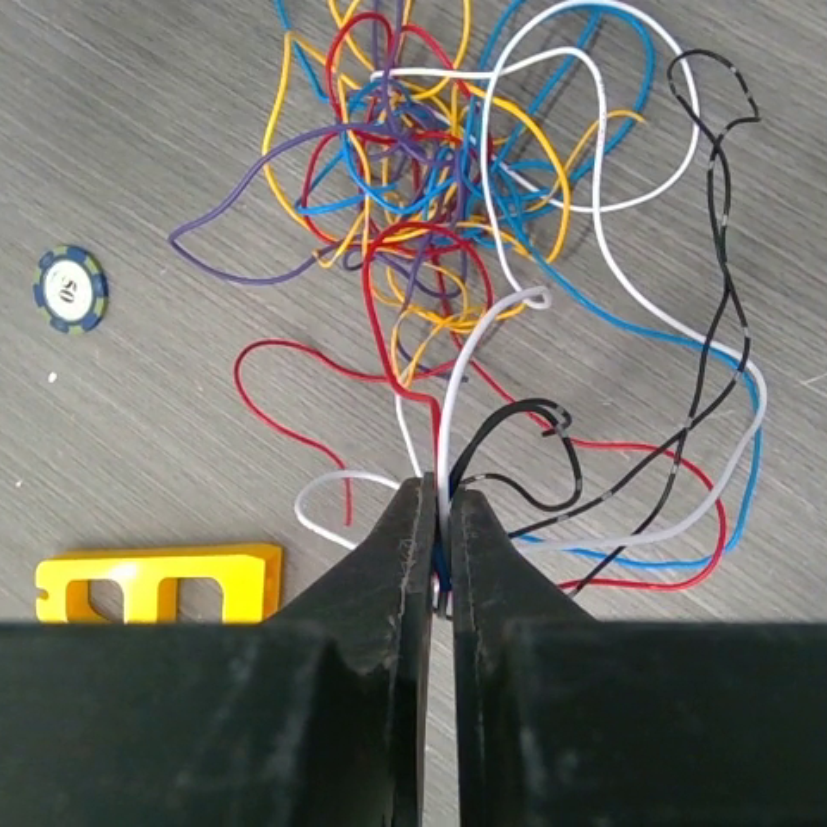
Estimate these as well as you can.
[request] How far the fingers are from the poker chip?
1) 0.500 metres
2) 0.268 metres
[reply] 2
